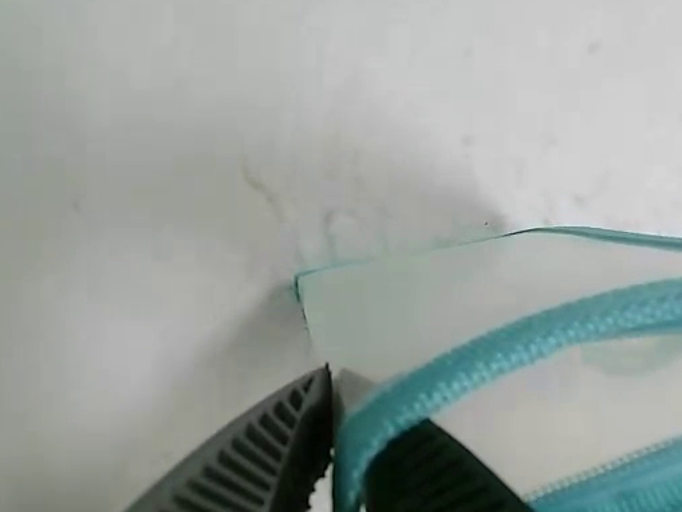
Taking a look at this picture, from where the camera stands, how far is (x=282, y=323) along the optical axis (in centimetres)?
29.5

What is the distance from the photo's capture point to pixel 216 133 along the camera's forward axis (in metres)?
0.31

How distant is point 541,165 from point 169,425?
224mm

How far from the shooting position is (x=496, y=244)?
295mm

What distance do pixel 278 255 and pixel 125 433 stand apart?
109mm

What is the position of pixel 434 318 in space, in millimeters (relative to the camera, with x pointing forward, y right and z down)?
(272, 42, 28)

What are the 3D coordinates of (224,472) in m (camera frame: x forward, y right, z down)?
(0.096, -0.018, 0.034)

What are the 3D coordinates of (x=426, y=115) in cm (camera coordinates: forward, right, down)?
(31.4, 4.5, -7.3)

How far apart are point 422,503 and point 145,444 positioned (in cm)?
22.3

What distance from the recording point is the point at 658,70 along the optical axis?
12.44 inches

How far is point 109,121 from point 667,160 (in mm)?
287

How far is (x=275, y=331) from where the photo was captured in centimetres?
29.5

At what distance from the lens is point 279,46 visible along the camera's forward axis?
0.32 metres

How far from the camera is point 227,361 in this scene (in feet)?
0.96

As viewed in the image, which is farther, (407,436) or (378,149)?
(378,149)

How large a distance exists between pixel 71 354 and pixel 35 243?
0.06 m

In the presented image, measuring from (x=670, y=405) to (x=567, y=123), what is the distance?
0.480 ft

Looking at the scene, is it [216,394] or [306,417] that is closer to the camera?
[306,417]

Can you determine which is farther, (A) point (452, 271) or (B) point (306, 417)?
(A) point (452, 271)

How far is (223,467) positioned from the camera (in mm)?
97

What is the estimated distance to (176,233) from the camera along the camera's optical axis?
0.30 metres
